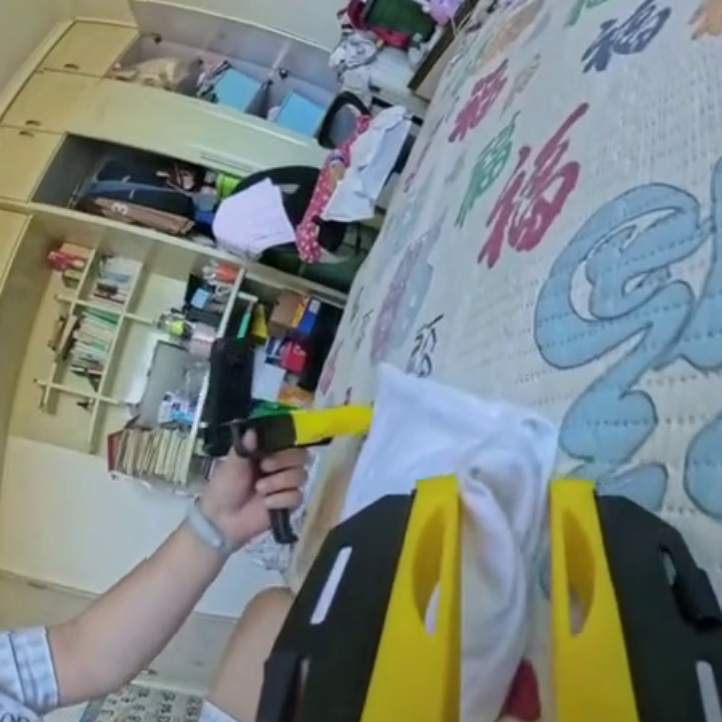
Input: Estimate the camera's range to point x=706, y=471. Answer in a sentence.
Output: I'd estimate 3.2 inches.
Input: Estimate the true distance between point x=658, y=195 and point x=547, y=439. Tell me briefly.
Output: roughly 3.8 inches
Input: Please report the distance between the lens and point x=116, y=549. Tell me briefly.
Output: Somewhere near 91.4 inches.
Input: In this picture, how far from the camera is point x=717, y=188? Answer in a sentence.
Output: I'd estimate 4.2 inches.
